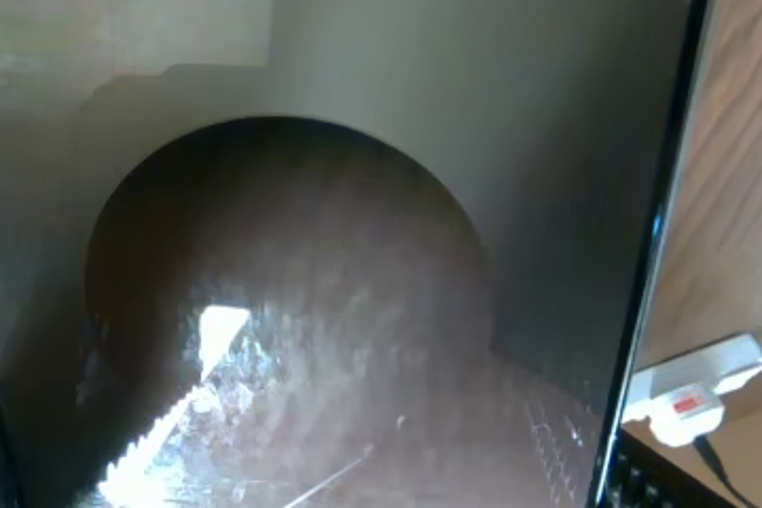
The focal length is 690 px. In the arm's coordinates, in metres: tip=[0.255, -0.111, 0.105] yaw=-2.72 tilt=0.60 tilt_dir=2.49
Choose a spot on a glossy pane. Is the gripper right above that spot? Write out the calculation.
Glossy pane: pixel (314, 157)
Where the gripper would land: (311, 464)
Error right in the image ~ 0.006 m
Error up in the image ~ 0.040 m
Image right, in the arm's axes = (cos(yaw), sin(yaw)) = (cos(-2.72), sin(-2.72)) = (-0.912, -0.409)
Image up, in the arm's axes = (-sin(yaw), cos(yaw)) = (0.409, -0.912)
Move = error right * image right + error up * image up = 0.006 * (-0.912, -0.409) + 0.040 * (0.409, -0.912) = (0.011, -0.039) m
Goal = tip + move = (0.255, -0.111) + (0.011, -0.039) = (0.266, -0.150) m
Length of the move = sqrt(0.011**2 + (-0.039)**2) = 0.041 m
Lined up (within 0.02 m)? 0.041 >= 0.02, so no
